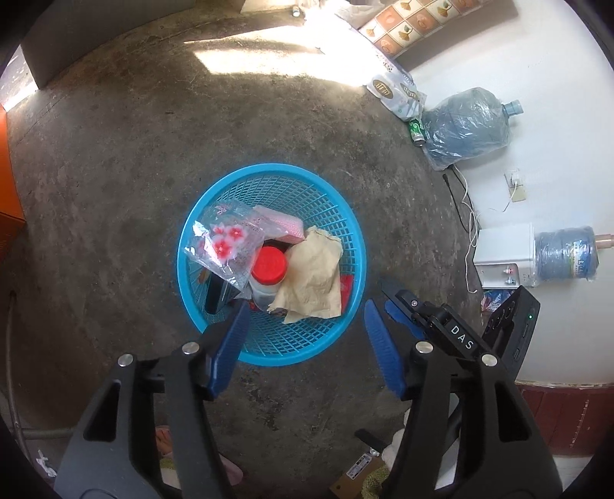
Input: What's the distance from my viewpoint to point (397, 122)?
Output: 0.780 m.
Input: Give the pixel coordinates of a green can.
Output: (416, 131)
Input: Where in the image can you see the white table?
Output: White table not found.
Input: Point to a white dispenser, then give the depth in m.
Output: (503, 253), 0.902 m
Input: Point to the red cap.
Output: (269, 265)
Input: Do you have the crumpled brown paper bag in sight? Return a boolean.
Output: True
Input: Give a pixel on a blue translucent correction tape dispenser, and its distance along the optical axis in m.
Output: No blue translucent correction tape dispenser in view.
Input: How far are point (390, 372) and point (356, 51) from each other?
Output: 0.904 m.
